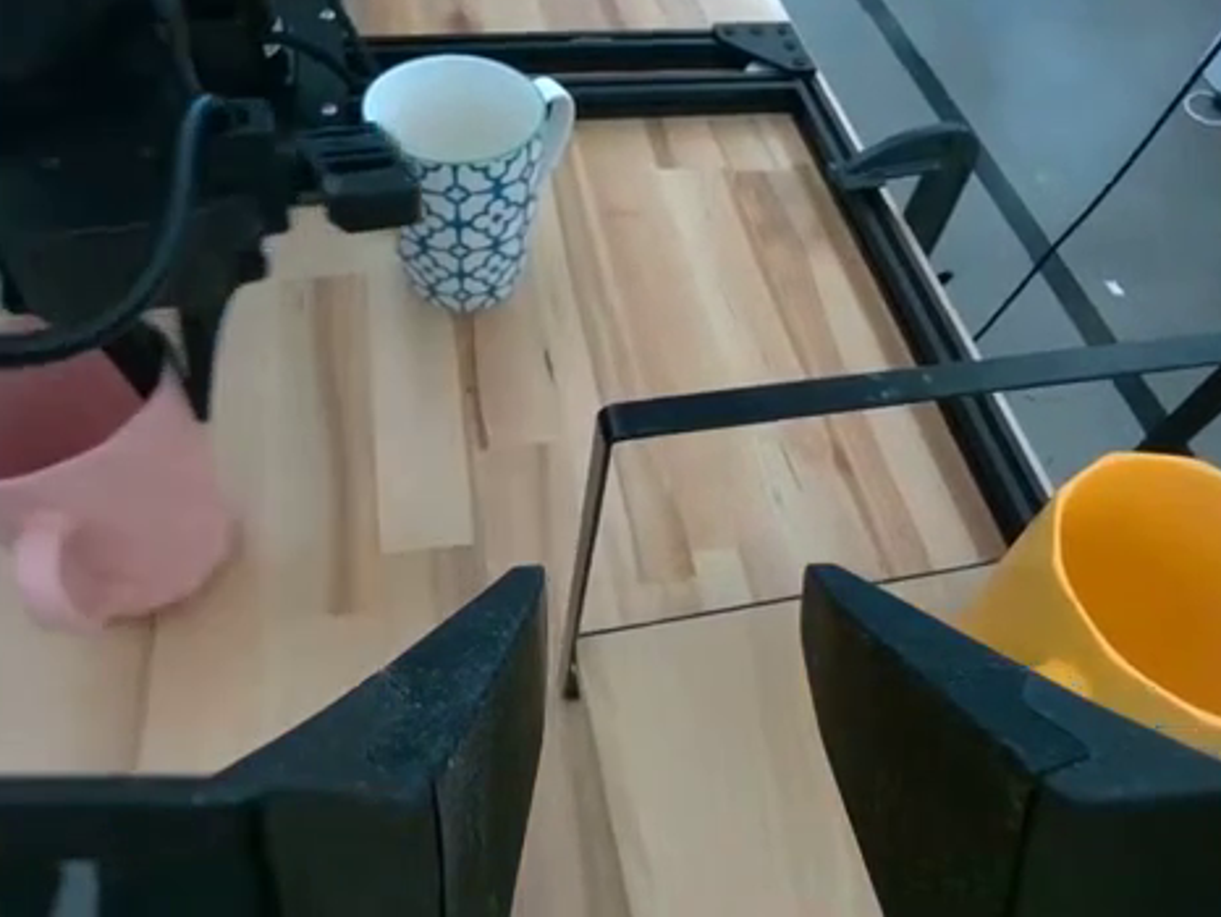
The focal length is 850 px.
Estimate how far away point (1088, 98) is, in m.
2.32
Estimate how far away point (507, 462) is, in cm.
41.2
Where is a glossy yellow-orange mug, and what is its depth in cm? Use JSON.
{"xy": [1167, 598], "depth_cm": 27.8}
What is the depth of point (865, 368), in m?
0.47
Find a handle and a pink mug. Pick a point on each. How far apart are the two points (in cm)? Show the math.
Handle: pixel (43, 541), depth ~ 27.5 cm
Pink mug: pixel (61, 417), depth ~ 32.0 cm
Offset across the image ~ 4.8 cm
Depth offset = 32.0 - 27.5 = 4.5 cm
Distance = sqrt(offset across the image**2 + depth offset**2) = sqrt(4.8**2 + 4.5**2) = 6.6 cm
